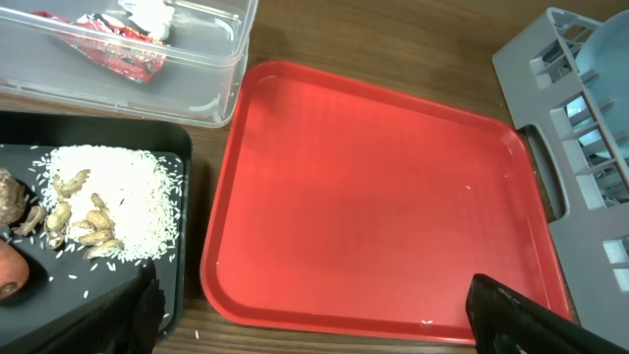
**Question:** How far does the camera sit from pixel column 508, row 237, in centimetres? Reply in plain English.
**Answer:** Relative to the camera, pixel column 508, row 237 sits at a depth of 39.7 cm.

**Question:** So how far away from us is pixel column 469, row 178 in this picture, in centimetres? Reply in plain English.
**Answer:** The camera sees pixel column 469, row 178 at a depth of 41.9 cm.

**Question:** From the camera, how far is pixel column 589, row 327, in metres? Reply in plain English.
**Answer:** Pixel column 589, row 327 sits 0.370 m from the camera.

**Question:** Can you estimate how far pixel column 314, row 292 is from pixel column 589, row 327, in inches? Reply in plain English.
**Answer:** The vector from pixel column 589, row 327 to pixel column 314, row 292 has a length of 13.2 in.

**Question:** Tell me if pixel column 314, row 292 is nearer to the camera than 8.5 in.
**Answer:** no

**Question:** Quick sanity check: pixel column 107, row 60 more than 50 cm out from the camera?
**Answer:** no

